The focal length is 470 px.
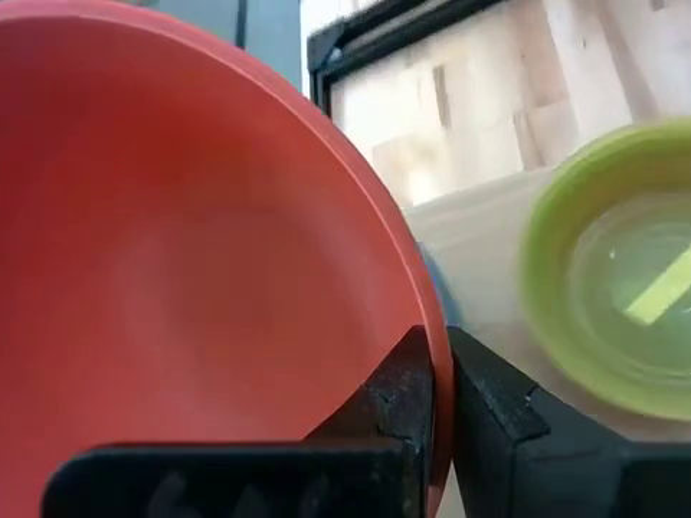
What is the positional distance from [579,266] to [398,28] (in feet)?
1.459

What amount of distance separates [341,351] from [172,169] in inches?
2.60

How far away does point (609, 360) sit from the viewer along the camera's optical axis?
0.205 meters

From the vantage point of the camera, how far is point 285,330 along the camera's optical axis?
0.132 meters

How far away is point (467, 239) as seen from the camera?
284mm

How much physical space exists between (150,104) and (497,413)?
0.102 meters

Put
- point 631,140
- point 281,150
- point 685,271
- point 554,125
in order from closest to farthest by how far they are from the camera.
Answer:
1. point 281,150
2. point 631,140
3. point 685,271
4. point 554,125

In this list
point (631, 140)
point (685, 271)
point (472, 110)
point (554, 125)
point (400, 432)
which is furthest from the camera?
point (472, 110)

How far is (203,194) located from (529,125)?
1.300ft

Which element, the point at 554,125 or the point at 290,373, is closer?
the point at 290,373

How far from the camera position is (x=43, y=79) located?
113 millimetres

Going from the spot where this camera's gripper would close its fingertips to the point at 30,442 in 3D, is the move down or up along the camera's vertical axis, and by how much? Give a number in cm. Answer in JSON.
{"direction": "down", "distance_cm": 3.3}

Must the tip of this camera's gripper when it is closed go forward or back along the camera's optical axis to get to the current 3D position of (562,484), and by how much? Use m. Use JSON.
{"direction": "back", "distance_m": 0.064}

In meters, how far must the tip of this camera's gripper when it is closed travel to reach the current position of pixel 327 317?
0.031

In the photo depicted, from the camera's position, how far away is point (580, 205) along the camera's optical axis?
206 mm

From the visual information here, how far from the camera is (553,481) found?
0.046m

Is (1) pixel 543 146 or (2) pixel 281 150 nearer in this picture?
(2) pixel 281 150

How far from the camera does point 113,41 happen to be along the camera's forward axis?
10.0cm

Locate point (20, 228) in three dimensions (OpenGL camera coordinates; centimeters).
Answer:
(-9.0, 0.9, -13.9)

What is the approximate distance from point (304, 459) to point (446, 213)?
0.275m

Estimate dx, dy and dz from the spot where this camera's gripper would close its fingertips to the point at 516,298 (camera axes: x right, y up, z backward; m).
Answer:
(0.075, -0.002, -0.147)

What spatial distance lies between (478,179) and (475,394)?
41.1cm

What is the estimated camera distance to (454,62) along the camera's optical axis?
51.6 cm

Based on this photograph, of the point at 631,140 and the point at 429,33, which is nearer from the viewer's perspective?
the point at 631,140

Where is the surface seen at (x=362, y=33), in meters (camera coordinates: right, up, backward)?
(0.023, 0.291, -0.603)

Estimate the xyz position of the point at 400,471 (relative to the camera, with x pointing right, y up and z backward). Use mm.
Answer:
(4, -16, -35)

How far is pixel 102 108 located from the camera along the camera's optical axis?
0.390 feet
